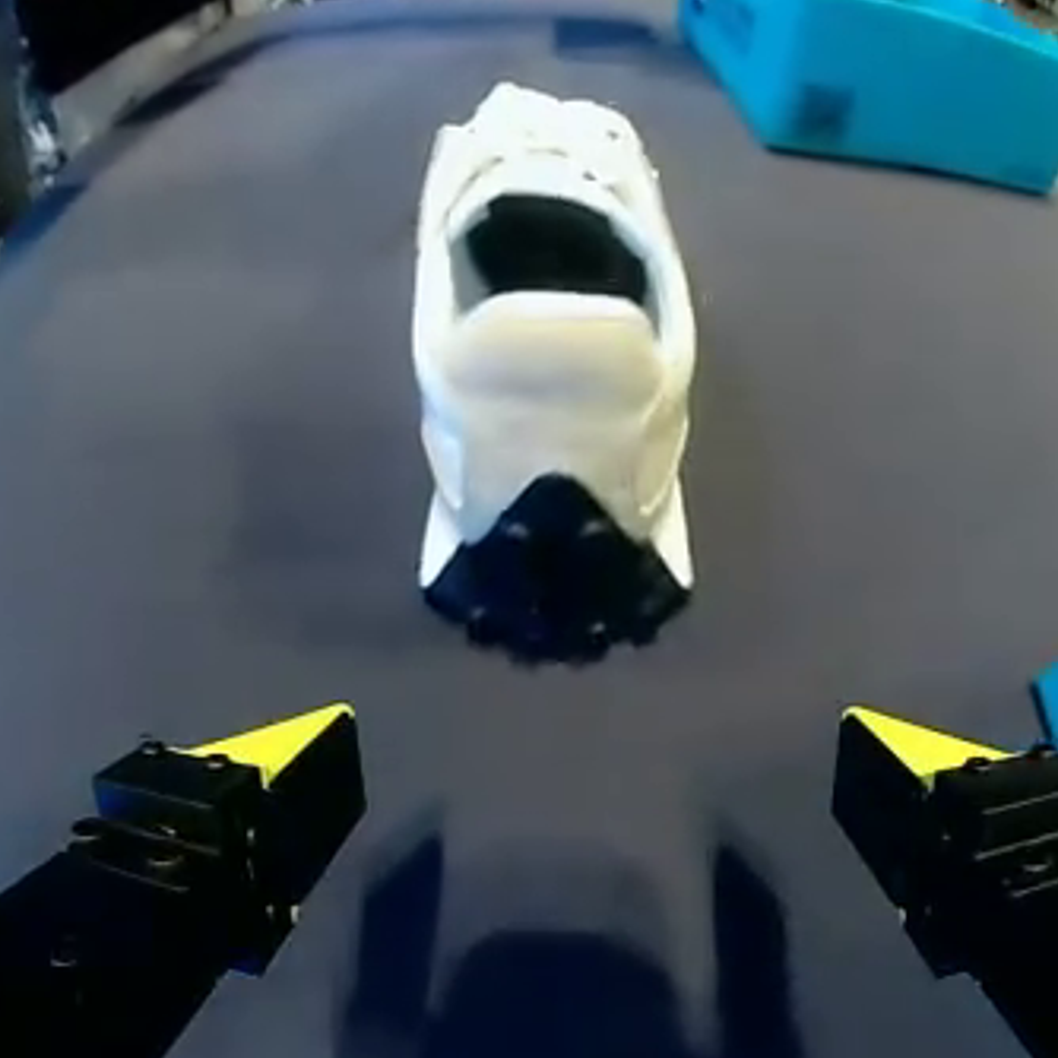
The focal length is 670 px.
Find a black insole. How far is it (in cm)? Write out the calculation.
Position in the image: (533, 239)
Edge pixels: (466, 240), (634, 254)
Size in pixels = sqrt((634 - 466)^2 + (254 - 240)^2) = 169 px
Physical size ≈ 4.9 cm
Distance = focal length * physical size / size in pixels = 670 * 4.9 / 169 = 19.4 cm
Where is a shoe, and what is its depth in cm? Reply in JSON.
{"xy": [552, 340], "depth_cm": 14.5}
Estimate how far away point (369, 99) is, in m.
0.481
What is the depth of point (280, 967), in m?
0.146
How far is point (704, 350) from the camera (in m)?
0.313
